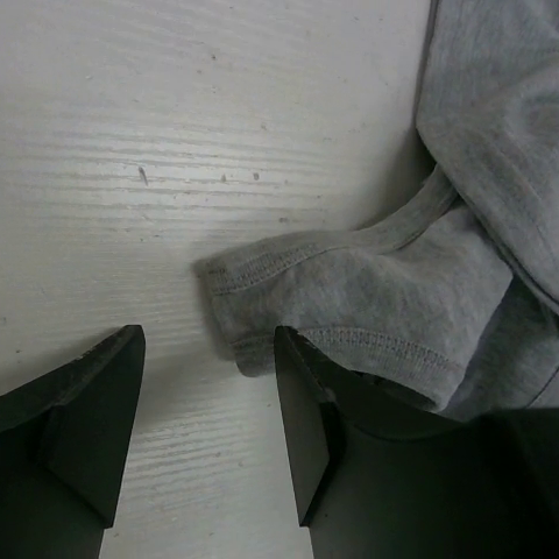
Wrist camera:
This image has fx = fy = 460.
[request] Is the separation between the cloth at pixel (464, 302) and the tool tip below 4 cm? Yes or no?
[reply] no
